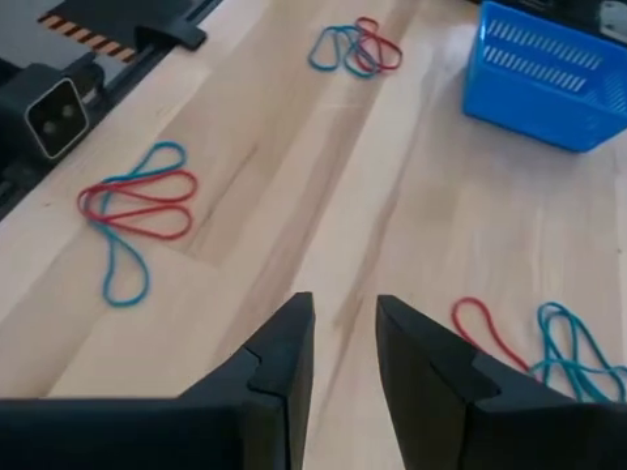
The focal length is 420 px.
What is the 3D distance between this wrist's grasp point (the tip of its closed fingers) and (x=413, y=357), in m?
0.033

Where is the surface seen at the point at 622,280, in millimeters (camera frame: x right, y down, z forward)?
(244, 36, 336)

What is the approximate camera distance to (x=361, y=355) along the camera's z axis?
0.860 feet

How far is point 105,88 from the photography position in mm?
335

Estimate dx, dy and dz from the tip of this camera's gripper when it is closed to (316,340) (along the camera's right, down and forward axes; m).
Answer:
(-0.007, 0.046, 0.153)

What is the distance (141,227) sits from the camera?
27.8cm

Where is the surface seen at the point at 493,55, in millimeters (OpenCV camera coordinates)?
(187, -188, 443)

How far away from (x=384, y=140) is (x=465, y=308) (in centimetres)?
15.7

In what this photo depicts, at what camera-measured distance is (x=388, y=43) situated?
1.446 ft

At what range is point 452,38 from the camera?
47.0 cm

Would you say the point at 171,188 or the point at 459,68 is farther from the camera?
the point at 459,68

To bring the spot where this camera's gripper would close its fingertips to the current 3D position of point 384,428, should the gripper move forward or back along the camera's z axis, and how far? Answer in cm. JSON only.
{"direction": "forward", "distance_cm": 13.3}

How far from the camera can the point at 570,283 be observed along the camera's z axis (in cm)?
32.4

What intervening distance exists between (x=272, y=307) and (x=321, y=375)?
5.1 cm

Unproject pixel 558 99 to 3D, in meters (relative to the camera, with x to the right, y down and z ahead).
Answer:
(0.206, -0.114, 0.358)

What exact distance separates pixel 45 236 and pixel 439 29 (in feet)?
1.452

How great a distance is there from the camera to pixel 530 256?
12.99 inches

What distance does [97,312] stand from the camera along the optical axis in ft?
0.800

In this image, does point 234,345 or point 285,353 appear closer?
point 285,353

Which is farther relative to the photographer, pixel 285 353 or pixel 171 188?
pixel 171 188

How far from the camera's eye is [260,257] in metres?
0.284

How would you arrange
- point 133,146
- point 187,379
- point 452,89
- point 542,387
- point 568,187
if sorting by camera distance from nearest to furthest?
point 542,387, point 187,379, point 133,146, point 568,187, point 452,89

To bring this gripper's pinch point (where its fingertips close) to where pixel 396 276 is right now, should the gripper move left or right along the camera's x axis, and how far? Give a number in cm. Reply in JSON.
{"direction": "right", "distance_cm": 4.9}

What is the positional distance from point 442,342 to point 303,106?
1.051 ft

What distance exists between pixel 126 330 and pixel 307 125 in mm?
214

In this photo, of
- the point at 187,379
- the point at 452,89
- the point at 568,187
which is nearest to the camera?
the point at 187,379

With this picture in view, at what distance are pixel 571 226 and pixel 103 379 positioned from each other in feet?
1.195
